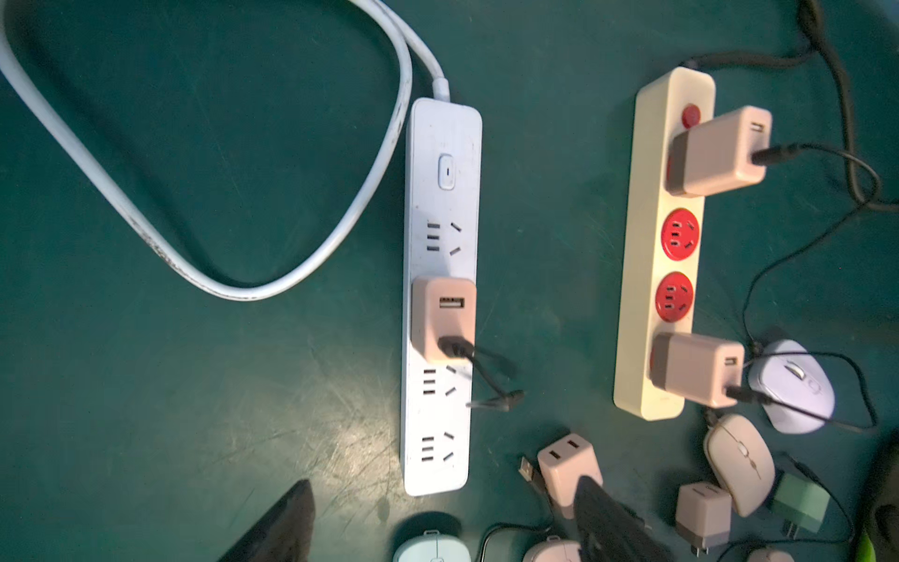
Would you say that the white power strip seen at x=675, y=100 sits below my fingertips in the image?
no
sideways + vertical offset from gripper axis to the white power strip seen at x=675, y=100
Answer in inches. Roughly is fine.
7in right; 4in up
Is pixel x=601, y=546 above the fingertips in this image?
no
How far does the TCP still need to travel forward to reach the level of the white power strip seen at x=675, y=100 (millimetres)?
199mm
